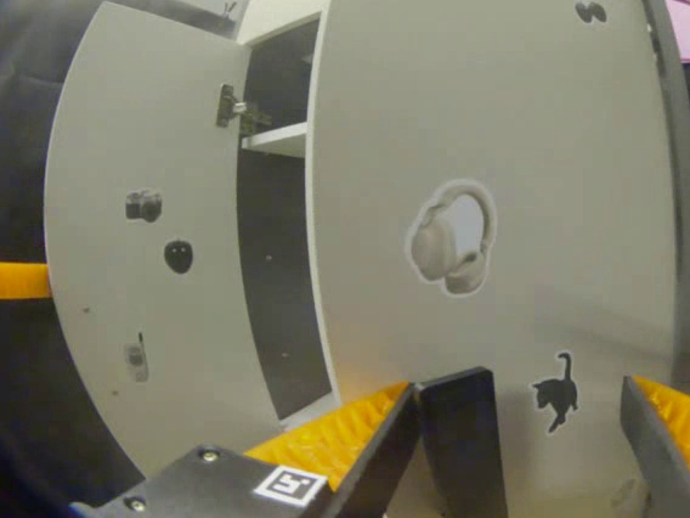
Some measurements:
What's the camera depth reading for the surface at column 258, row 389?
496 mm, roughly.

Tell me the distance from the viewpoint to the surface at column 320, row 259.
It's roughly 145 mm from the lens.

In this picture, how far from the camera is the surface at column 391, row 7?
That's 142 mm.

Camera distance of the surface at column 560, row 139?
Roughly 171 mm.

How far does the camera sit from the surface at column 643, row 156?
189 mm from the camera.

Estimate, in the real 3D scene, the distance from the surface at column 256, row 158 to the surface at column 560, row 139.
Looks like 438 mm.

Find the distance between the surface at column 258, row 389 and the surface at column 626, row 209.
Straight line: 484 mm.

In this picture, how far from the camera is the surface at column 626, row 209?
Somewhere near 188 mm.

